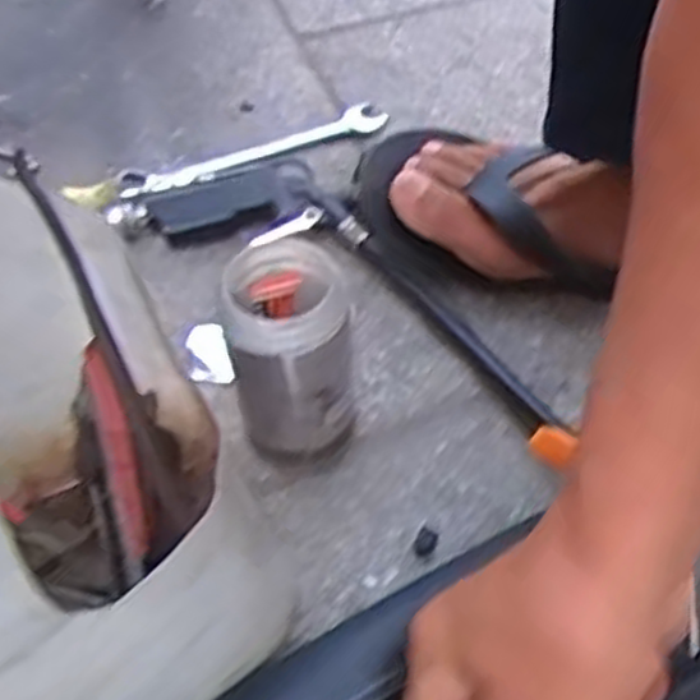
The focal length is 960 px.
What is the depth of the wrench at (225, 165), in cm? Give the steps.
Opposite edges: (120, 189), (386, 114)
Real span across the line of sight ≈ 18.9 cm
Apparent span = √((386 − 120)² + (189 − 114)²) = 276 px
Depth = focal length × real span / apparent span = 960 × 18.9 / 276 = 65.7 cm
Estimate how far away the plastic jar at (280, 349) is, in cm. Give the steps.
Opposite edges: (270, 242), (316, 459)
Real span across the line of sight ≈ 11.1 cm
Apparent span = √((316 − 270)² + (459 − 242)²) = 222 px
Depth = focal length × real span / apparent span = 960 × 11.1 / 222 = 48.0 cm
